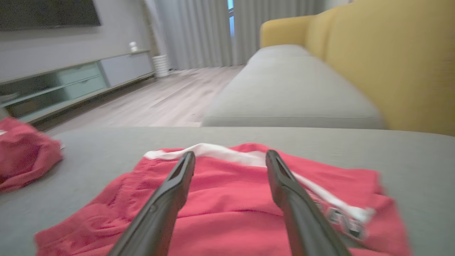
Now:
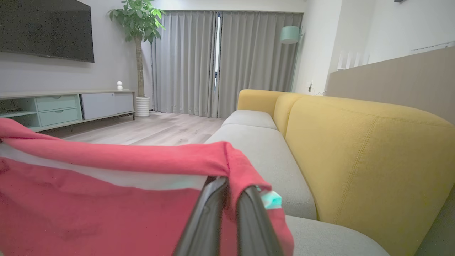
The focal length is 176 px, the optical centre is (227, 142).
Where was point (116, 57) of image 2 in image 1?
[122, 15]
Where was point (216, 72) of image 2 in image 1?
[230, 9]
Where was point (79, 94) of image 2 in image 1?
[97, 61]
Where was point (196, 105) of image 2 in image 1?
[214, 55]
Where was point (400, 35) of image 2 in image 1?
out of view
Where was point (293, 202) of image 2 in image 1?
[356, 117]
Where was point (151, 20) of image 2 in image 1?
out of view
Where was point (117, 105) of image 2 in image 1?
[135, 67]
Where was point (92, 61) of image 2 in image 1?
[99, 24]
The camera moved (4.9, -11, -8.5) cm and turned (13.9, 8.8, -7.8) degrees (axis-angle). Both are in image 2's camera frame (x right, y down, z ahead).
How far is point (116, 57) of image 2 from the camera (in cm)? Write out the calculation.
In image 1: (122, 15)
Lens distortion: small
With the camera's turn undone = (122, 15) rotated by (-13.9, -8.8, 7.8) degrees = (116, 49)
Disparity in y = 49 - 57 = -8 px, too small to triangulate
Estimated depth: about 276.5 cm
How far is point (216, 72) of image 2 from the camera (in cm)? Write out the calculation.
In image 1: (230, 9)
Lens distortion: small
With the camera's turn undone = (230, 9) rotated by (-13.9, -8.8, 7.8) degrees = (217, 66)
Disparity in y = 66 - 72 = -6 px, too small to triangulate
Estimated depth: about 351.1 cm
